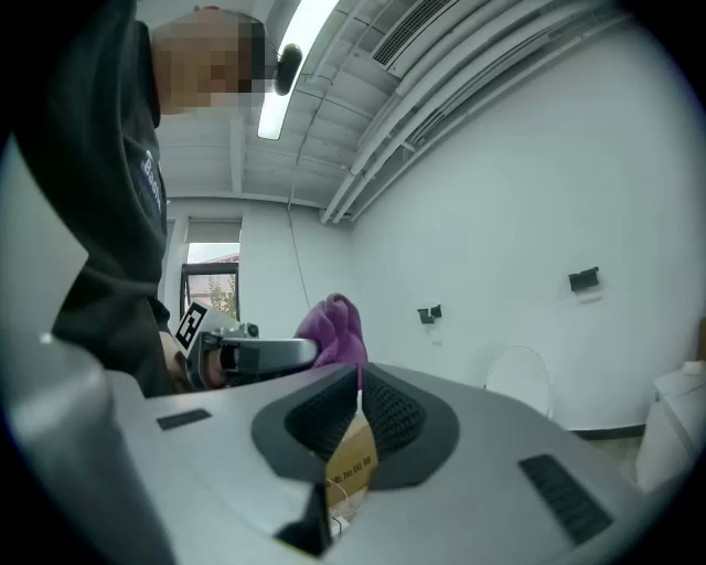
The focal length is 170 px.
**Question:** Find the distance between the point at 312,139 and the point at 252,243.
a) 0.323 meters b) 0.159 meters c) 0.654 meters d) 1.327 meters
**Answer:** d

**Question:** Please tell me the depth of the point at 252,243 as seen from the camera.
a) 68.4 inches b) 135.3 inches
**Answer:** a

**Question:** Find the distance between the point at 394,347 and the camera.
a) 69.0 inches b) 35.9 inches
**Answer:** a

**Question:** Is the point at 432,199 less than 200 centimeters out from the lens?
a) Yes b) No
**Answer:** a

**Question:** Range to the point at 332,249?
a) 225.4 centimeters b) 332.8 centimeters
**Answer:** a

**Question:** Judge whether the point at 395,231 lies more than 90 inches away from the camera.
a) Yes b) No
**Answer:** b

